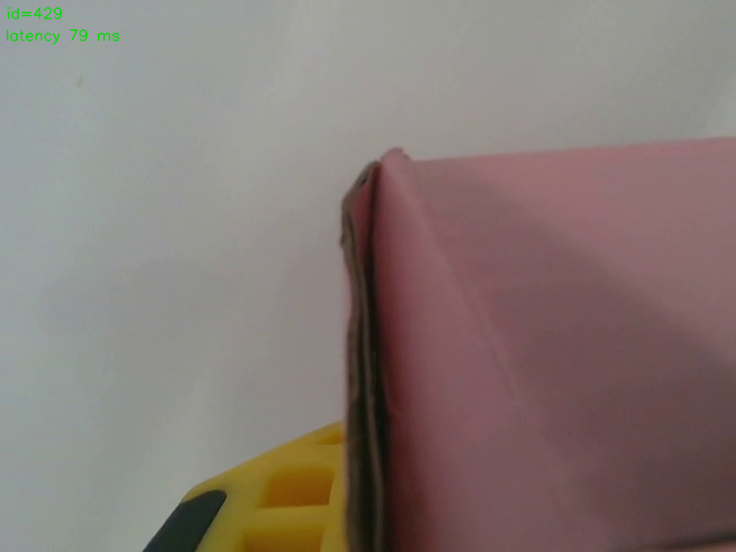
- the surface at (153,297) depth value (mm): 240
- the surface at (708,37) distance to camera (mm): 161
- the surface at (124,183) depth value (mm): 236
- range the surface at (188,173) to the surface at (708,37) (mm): 225
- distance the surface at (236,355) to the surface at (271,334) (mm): 24
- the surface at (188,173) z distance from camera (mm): 225
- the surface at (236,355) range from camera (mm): 231
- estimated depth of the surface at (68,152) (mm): 243
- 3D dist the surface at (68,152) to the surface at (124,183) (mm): 40
